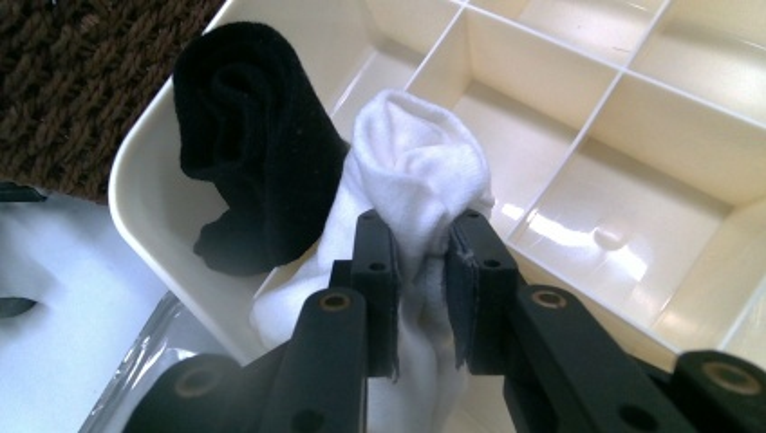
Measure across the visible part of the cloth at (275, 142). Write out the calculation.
True size ≈ 4.9 cm
Opposite edges: (182, 159), (337, 132)
Apparent size = √((337 - 182)² + (159 - 132)²) = 157 px
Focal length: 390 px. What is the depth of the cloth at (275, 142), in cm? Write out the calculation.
Distance from the camera = focal length · true size / apparent size = 390 · 4.9 / 157 = 12.2 cm
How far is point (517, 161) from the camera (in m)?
0.167
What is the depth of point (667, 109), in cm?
11.9
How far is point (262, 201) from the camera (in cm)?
12.7
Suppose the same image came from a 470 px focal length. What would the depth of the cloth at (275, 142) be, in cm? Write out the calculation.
Distance from the camera = focal length · true size / apparent size = 470 · 4.9 / 157 = 14.7 cm
